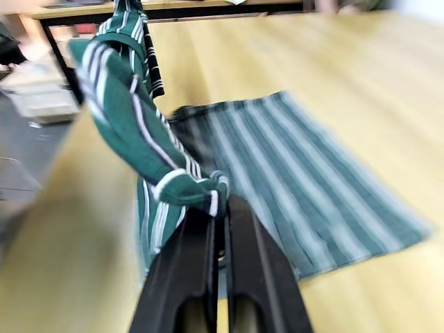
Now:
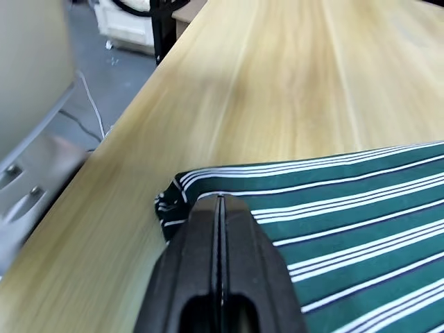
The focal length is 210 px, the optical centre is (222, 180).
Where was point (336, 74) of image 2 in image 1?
[207, 94]
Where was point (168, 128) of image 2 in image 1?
[89, 166]
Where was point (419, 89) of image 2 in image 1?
[266, 85]
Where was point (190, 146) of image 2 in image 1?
[107, 172]
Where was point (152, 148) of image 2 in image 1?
[80, 183]
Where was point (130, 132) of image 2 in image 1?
[61, 178]
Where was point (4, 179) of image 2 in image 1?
out of view
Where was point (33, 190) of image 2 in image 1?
out of view
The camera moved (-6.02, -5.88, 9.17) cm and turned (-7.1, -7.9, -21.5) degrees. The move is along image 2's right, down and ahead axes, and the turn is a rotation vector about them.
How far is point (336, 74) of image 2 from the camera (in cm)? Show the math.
In image 1: (207, 94)
Lens distortion: small
With the camera's turn undone = (207, 94) rotated by (7.1, 7.9, 21.5) degrees = (275, 67)
Shift in x = 275 - 336 = -61 px
Pixels from centre = 275 - 222 = 53 px
Depth = (focal length * move right - pixels from centre * move ahead) / shift = (210 * (-6.02) - 53 * 9.17) / (-61) = (-1264.2 - 486.01) / (-61) = -1750.21 / (-61) = 28.7 cm
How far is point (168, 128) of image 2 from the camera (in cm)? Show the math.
In image 1: (89, 166)
Lens distortion: small
With the camera's turn undone = (89, 166) rotated by (7.1, 7.9, 21.5) degrees = (141, 101)
Shift in x = 141 - 168 = -27 px
Pixels from centre = 141 - 222 = -81 px
Depth = (focal length * move right - pixels from centre * move ahead) / shift = (210 * (-6.02) - (-81) * 9.17) / (-27) = (-1264.2 - (-742.77)) / (-27) = -521.43 / (-27) = 19.3 cm
